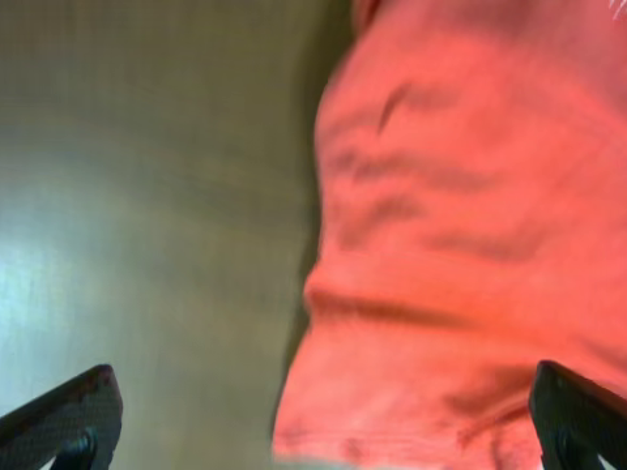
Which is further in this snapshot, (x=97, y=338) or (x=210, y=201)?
(x=97, y=338)

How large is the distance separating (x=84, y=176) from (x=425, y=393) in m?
0.241

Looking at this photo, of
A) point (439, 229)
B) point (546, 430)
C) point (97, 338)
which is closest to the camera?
point (546, 430)

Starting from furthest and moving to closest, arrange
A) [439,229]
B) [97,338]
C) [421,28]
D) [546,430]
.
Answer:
[97,338] > [439,229] > [421,28] > [546,430]

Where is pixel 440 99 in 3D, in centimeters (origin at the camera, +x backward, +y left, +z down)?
(-20.5, -6.2, -6.6)

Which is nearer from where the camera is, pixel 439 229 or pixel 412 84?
pixel 412 84

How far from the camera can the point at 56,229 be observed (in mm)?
245

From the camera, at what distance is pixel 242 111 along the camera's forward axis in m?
0.219

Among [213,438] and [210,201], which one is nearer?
[210,201]

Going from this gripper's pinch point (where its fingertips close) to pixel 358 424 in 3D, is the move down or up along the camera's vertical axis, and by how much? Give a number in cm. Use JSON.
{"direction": "down", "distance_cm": 9.4}

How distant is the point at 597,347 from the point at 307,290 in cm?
18.4

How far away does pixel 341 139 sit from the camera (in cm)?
21.5

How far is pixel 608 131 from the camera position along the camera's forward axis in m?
0.209

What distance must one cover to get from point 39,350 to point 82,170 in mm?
126

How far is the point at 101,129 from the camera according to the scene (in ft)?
0.739

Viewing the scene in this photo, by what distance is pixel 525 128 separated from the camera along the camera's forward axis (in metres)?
0.209

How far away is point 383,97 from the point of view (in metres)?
0.206

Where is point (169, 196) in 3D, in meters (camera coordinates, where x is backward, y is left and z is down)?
(-0.236, 0.079, -0.021)

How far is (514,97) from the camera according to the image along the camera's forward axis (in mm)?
202

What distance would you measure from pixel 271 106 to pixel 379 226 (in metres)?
0.086

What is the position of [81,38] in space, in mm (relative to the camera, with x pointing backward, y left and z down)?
(-211, 113, -96)

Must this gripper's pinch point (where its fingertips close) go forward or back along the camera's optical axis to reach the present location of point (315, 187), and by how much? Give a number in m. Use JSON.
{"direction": "forward", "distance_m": 0.135}

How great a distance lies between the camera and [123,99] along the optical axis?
22.0cm

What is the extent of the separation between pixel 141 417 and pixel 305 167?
0.671ft

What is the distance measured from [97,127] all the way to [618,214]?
11.18 inches

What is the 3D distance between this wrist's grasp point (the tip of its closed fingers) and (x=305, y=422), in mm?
210

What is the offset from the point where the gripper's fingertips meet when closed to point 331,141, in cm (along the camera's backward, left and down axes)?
(-12.2, -0.6, -8.2)
